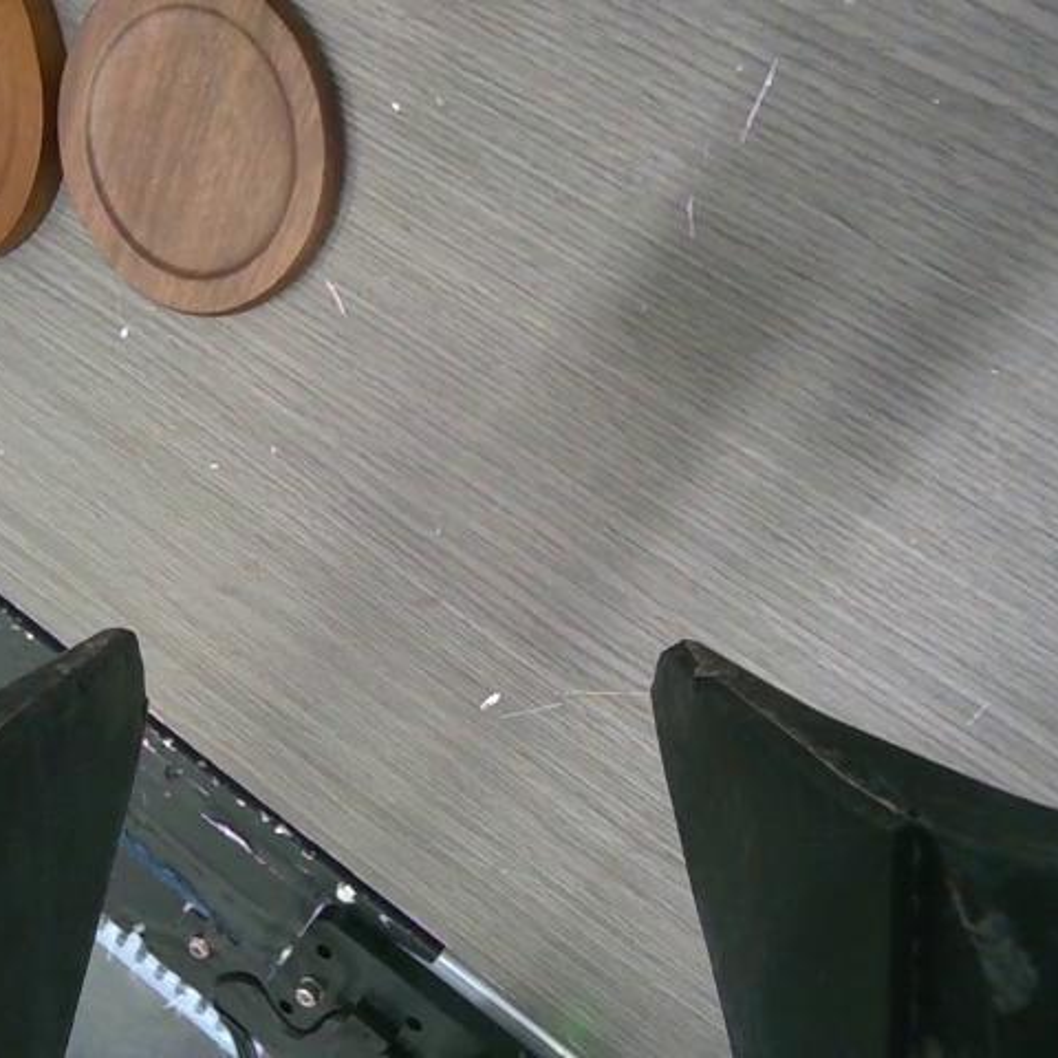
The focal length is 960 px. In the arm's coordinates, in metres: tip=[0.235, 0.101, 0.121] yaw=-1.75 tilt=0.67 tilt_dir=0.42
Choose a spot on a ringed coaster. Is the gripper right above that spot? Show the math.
Ringed coaster: pixel (203, 126)
Where the gripper would land: (582, 478)
Error right in the picture ≈ -0.105 m
Error up in the picture ≈ 0.088 m
Picture right, in the arm's axes = (cos(yaw), sin(yaw)) = (cos(-1.75), sin(-1.75)) = (-0.178, -0.984)
Picture up, in the arm's axes = (-sin(yaw), cos(yaw)) = (0.984, -0.178)
Move = error right · picture right + error up · picture up = -0.105 · (-0.178, -0.984) + 0.088 · (0.984, -0.178) = (0.105, 0.088) m
Target = tip + move = (0.235, 0.101) + (0.105, 0.088) = (0.340, 0.189) m
Length of the move = √(0.105² + 0.088²) = 0.137 m
Lined up (within 0.02 m)? 0.137 ≥ 0.02, so no
